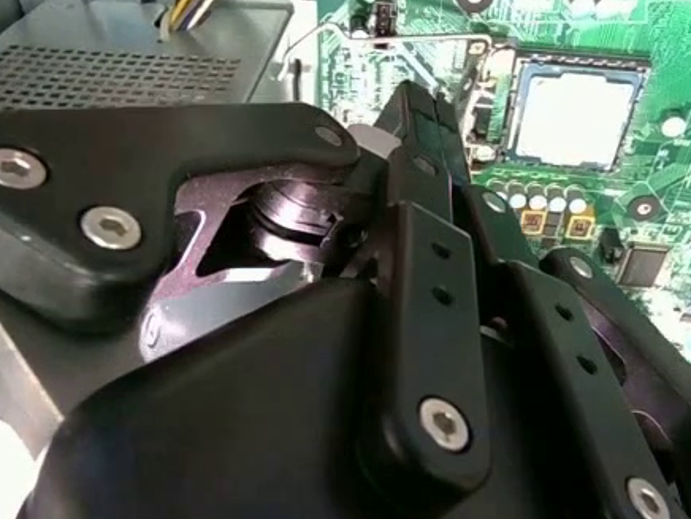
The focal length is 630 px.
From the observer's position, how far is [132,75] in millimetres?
179

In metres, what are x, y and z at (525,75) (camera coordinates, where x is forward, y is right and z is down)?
(0.203, 0.059, -0.061)

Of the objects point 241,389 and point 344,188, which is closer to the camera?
point 241,389

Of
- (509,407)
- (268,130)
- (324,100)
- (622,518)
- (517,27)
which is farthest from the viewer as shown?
(324,100)

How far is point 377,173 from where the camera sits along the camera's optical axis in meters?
0.13

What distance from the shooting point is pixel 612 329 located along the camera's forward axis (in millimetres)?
117

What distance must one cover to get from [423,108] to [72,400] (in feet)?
0.38

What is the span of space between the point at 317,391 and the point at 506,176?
18.1 cm

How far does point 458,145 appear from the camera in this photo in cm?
15.4

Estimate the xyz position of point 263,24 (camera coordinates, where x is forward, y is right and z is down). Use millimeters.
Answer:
(205, -27, -77)

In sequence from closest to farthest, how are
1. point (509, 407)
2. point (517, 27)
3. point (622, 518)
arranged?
point (622, 518) → point (509, 407) → point (517, 27)

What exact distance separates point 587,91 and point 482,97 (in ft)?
0.11

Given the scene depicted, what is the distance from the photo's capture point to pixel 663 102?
8.20 inches

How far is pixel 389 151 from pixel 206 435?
0.09m

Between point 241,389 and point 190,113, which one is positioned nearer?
point 241,389

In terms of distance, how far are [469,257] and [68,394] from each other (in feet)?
0.21

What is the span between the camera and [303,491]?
0.06 meters

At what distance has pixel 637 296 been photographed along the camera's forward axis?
0.882 ft

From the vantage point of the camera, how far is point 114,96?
0.17 metres

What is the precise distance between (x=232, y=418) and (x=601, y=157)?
0.19 metres

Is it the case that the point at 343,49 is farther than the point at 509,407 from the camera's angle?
Yes

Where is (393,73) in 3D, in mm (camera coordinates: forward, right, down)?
(215, 17, -64)

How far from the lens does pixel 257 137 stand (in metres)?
0.11
